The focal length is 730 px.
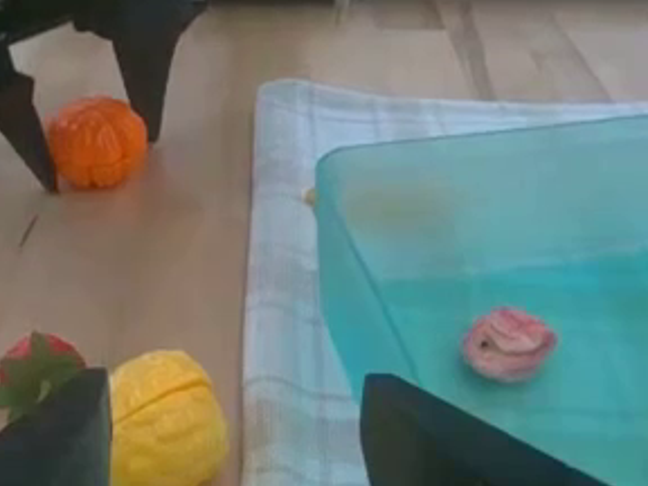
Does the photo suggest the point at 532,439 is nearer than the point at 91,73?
Yes

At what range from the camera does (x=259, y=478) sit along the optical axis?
0.25 metres

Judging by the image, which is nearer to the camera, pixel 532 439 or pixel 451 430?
pixel 451 430

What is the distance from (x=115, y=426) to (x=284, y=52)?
33.4 cm

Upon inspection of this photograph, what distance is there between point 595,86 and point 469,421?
43.2 cm

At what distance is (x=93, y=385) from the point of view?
0.316ft

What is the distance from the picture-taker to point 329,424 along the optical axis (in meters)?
0.27

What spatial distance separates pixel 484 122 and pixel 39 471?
1.320 feet

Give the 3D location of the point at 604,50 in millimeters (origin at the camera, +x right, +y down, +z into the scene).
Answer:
(173, -121, 523)

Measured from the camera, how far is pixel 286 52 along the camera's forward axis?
49.6 centimetres

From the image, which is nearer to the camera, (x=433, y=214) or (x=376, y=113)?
(x=433, y=214)

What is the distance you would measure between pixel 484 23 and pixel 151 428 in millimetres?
416

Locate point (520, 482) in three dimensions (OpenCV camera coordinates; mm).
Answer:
(19, 24, 77)

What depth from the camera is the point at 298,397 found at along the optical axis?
0.27 m

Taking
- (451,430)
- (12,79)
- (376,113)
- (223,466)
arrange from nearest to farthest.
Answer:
(451,430) < (223,466) < (12,79) < (376,113)

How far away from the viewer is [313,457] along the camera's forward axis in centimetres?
25.6

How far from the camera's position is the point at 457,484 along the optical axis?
0.08m

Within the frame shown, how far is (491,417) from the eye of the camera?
0.937 ft

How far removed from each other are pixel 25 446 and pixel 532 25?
530 mm

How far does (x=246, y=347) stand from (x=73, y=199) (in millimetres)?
138

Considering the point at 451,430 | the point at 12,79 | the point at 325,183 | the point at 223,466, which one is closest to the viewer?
the point at 451,430

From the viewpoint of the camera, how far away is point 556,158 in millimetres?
329

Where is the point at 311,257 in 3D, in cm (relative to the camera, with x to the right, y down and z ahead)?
(-0.7, 0.7, 34.1)
